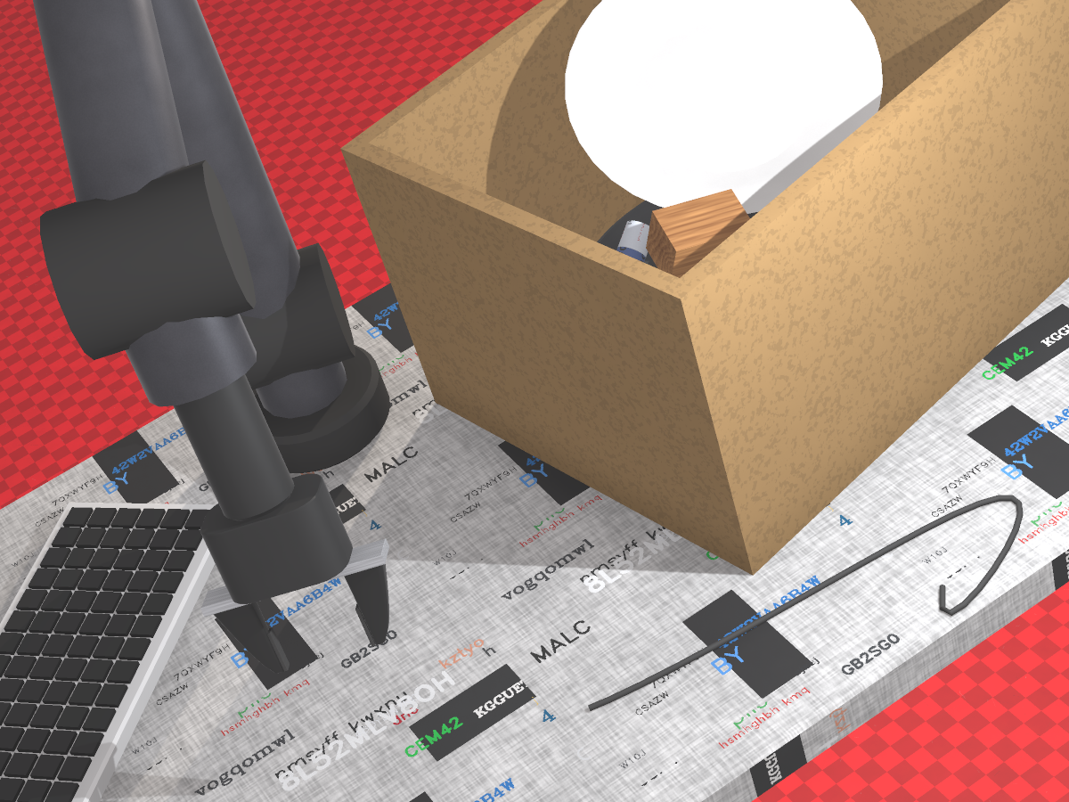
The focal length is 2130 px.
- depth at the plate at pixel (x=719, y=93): 4.4 ft
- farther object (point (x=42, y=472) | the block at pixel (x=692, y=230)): point (x=42, y=472)
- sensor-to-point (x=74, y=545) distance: 4.7 ft
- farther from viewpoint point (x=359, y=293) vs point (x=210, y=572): point (x=359, y=293)
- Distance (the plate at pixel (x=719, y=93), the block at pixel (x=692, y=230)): 0.5 ft
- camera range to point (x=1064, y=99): 4.4 ft
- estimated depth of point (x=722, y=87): 4.4 ft
